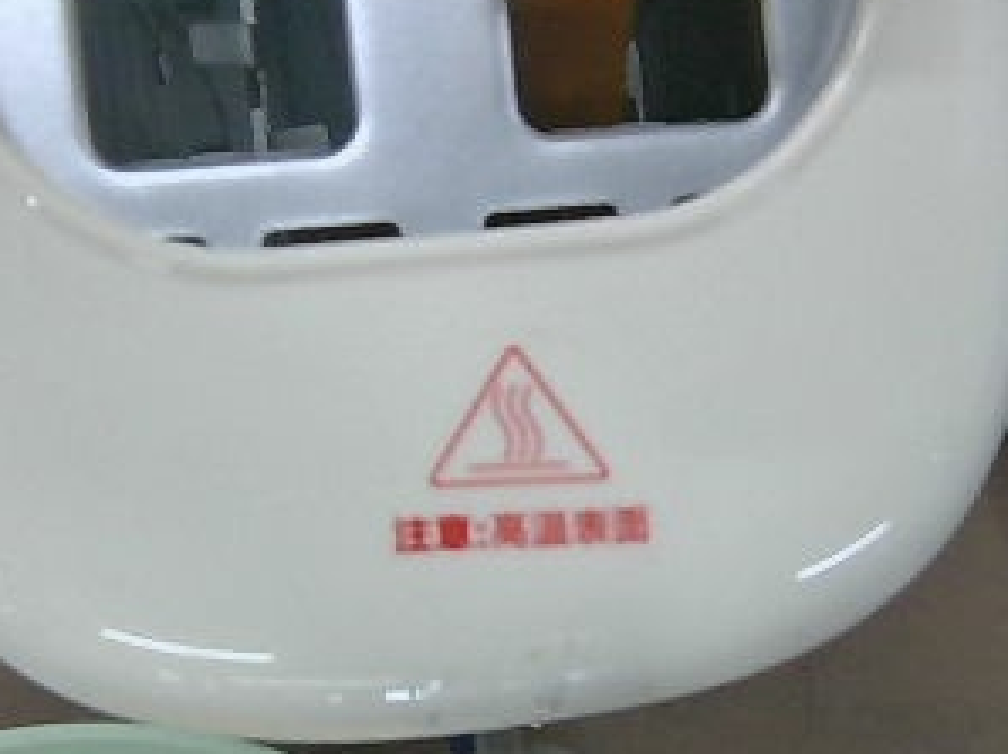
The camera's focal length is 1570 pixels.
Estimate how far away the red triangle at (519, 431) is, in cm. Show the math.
Actual size ≈ 1.3 cm
Opposite edges: (519, 346), (519, 481)
Size in the image = 481 - 346 = 135 px
Depth = focal length * actual size / size in the image = 1570 * 1.3 / 135 = 15.1 cm
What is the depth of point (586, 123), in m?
0.169
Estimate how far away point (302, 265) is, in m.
0.152
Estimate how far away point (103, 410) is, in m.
0.151
